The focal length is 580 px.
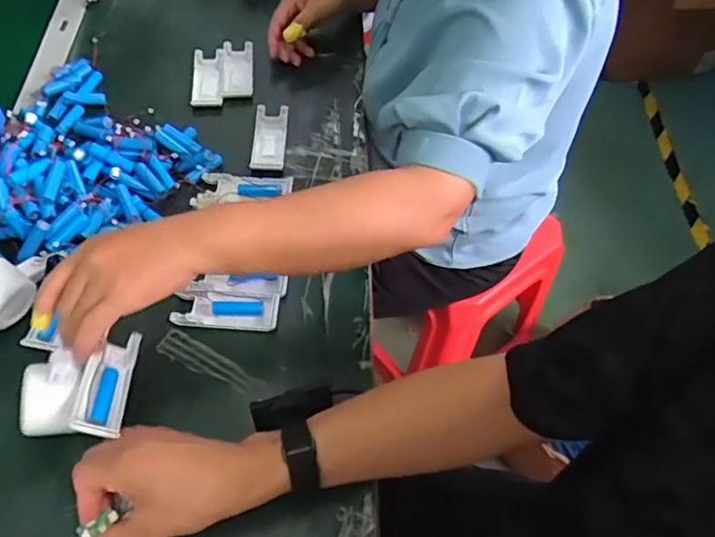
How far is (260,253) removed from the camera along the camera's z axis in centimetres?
45.8

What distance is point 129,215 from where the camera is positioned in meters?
0.63

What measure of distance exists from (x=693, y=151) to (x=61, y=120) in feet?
6.06

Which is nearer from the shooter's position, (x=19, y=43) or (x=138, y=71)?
(x=138, y=71)

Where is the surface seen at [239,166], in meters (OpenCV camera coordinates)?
(-0.141, -0.122, 0.689)

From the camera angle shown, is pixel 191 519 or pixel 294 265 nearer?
pixel 191 519

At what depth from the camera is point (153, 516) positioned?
415 millimetres

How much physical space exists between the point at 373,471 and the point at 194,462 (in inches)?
5.47

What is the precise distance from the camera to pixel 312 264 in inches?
18.70

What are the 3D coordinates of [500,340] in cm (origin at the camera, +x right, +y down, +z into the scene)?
(35.8, 18.2, 147.2)

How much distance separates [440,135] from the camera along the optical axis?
1.588 feet

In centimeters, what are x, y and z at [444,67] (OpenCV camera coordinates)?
(7.3, -16.9, 49.1)

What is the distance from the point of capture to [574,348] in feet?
1.34

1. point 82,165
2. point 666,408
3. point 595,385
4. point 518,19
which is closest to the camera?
point 666,408

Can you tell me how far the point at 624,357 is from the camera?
37.5cm

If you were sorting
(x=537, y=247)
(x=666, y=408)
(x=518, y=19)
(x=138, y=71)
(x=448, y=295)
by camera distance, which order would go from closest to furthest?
(x=666, y=408) < (x=518, y=19) < (x=138, y=71) < (x=448, y=295) < (x=537, y=247)

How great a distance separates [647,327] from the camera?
367mm

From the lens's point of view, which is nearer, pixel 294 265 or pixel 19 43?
pixel 294 265

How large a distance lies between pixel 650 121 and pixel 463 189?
5.940ft

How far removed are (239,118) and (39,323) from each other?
38.8 centimetres

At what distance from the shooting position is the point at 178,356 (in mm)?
561

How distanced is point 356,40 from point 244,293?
1.597ft

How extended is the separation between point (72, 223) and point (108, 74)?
0.879 feet
